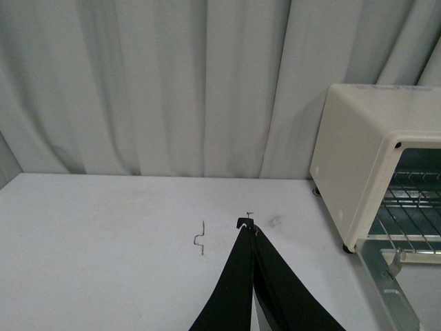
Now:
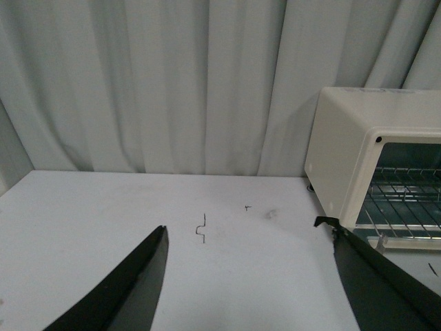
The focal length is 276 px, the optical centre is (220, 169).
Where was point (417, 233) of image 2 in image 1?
[437, 245]
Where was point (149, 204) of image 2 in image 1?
[143, 210]
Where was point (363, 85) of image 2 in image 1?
[375, 82]
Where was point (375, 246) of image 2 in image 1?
[390, 261]
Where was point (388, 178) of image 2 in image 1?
[402, 183]
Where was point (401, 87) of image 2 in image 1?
[416, 83]
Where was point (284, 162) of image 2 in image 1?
[289, 164]
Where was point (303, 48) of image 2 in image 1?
[310, 41]
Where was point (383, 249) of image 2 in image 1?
[400, 264]
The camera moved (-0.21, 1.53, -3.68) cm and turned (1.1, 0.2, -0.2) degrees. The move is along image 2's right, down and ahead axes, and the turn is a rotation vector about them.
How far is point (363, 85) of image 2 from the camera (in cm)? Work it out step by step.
Same point in image 1: (375, 82)
Lens distortion: small
Corrected for the turn = (375, 82) rotated by (-1.1, -0.2, 0.2) degrees = (373, 88)
Parallax in x = 373 - 363 = 10 px
Pixels from centre = 373 - 220 = 153 px
Depth = (focal length * move right - pixels from centre * move ahead) / parallax = (276 * (-0.21) - 153 * (-3.68)) / 10 = (-57.96 - (-563.04)) / 10 = 505.08 / 10 = 50.5 cm
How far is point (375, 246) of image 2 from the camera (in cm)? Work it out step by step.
Same point in image 1: (390, 261)
Lens distortion: small
Corrected for the turn = (390, 261) rotated by (-1.1, -0.2, 0.2) degrees = (389, 267)
Parallax in y = 267 - 246 = 21 px
Pixels from centre = 267 - 169 = 98 px
Depth = (focal length * move down - pixels from centre * move ahead) / parallax = (276 * 1.53 - 98 * (-3.68)) / 21 = (422.28 - (-360.64)) / 21 = 782.92 / 21 = 37.3 cm
